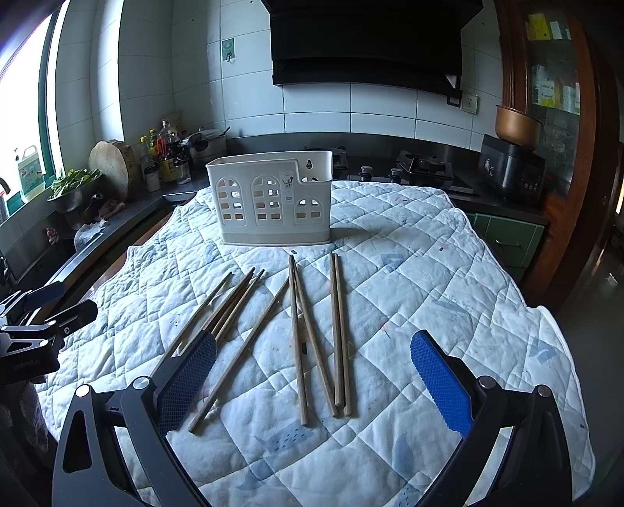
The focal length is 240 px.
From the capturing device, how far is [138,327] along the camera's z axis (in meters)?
0.248

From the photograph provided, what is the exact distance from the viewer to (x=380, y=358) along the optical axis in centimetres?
22.2

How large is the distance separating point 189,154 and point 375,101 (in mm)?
905

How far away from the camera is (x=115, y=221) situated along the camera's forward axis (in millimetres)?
612

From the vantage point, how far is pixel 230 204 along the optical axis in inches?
14.11

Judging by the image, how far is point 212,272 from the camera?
33.9 cm

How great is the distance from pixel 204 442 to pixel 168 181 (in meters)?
1.093

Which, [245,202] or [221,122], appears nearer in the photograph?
[245,202]

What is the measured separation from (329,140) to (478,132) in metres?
0.814

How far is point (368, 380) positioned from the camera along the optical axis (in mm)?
203

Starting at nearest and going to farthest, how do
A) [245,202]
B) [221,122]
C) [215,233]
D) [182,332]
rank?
[182,332]
[245,202]
[215,233]
[221,122]

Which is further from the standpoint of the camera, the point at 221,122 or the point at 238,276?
the point at 221,122

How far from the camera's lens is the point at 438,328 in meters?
0.244

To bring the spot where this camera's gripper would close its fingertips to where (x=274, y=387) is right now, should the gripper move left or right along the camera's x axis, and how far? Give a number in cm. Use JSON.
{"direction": "left", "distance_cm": 3.5}

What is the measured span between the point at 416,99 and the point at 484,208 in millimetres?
654

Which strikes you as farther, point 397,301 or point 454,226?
point 454,226

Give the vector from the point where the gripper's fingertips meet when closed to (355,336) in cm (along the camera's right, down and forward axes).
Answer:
(4.6, 3.9, 11.8)

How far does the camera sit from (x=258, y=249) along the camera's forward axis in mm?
385

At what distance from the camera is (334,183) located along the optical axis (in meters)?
0.646

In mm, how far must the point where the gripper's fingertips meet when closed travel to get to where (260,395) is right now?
114

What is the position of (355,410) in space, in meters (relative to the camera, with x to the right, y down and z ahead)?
(0.039, 0.126, 0.179)

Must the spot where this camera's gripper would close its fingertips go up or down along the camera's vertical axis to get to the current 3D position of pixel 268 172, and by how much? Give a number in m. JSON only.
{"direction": "up", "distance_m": 0.169}

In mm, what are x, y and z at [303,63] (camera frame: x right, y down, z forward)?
(-36, -914, 802)

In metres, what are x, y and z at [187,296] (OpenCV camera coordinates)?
(-0.172, 0.043, 0.300)

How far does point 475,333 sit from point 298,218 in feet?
0.983

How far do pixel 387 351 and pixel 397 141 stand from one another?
1.098m

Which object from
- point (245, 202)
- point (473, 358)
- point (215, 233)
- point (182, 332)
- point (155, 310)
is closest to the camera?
point (473, 358)
